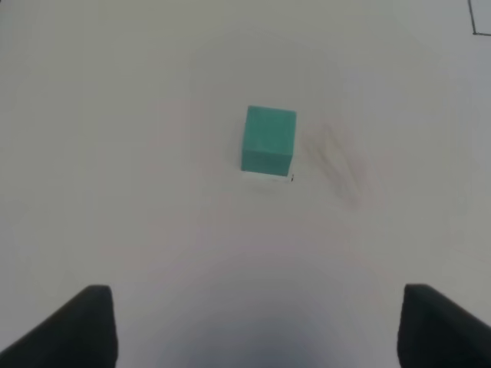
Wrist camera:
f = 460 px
Query: Am I, at my fingertips, closer than 12 centimetres to the lone teal cube? Answer yes or no.
Result: No
